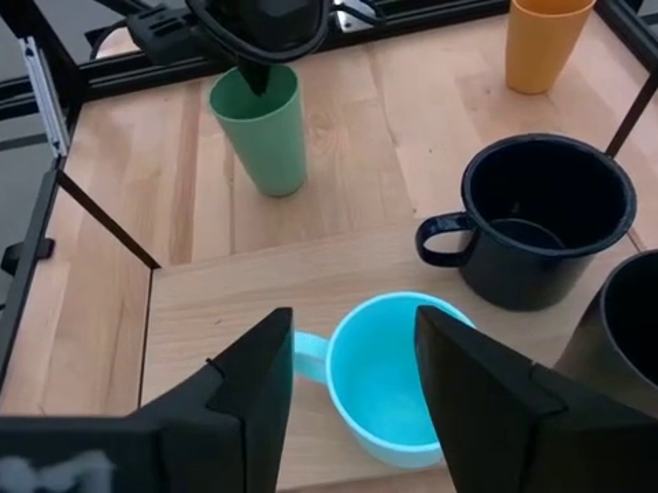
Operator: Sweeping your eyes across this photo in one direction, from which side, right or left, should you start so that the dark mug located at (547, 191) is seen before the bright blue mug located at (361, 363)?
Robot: right
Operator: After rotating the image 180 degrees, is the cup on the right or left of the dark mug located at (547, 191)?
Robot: right
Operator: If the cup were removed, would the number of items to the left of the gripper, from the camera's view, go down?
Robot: yes
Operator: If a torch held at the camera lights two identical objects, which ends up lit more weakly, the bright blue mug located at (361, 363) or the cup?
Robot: the cup
